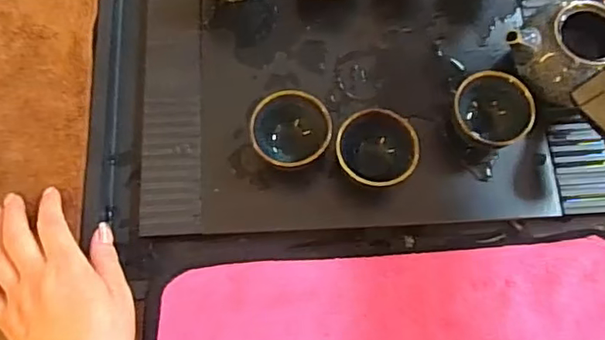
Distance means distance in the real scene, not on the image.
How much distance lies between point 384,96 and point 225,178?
15.8 cm

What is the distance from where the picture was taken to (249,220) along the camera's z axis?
45.5cm

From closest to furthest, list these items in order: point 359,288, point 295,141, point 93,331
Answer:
1. point 93,331
2. point 359,288
3. point 295,141

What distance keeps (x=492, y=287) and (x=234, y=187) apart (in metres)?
0.219

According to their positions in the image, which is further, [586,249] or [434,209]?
[434,209]

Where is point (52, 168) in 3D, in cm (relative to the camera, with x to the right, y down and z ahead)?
(-20.7, -0.2, 45.5)

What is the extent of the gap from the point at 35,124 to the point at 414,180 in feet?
1.069

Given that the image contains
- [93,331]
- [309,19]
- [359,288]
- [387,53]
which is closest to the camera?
[93,331]

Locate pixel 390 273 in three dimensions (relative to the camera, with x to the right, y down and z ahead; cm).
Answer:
(6.7, 7.8, 41.6)

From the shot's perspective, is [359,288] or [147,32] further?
[147,32]

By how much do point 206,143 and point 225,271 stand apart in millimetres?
114

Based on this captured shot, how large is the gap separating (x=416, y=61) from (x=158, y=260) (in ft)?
0.932

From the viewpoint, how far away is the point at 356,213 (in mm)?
471

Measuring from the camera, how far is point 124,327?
1.265 ft

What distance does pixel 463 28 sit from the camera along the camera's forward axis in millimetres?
511

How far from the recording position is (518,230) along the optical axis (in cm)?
46.5

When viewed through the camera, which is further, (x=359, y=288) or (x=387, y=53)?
(x=387, y=53)

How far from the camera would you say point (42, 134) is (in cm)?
46.2

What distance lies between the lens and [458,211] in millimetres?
466

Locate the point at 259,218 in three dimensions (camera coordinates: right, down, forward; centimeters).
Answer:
(-3.6, 4.0, 45.8)

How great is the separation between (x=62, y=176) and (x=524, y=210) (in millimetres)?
382

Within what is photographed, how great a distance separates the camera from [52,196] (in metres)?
0.428

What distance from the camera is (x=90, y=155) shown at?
0.458 m
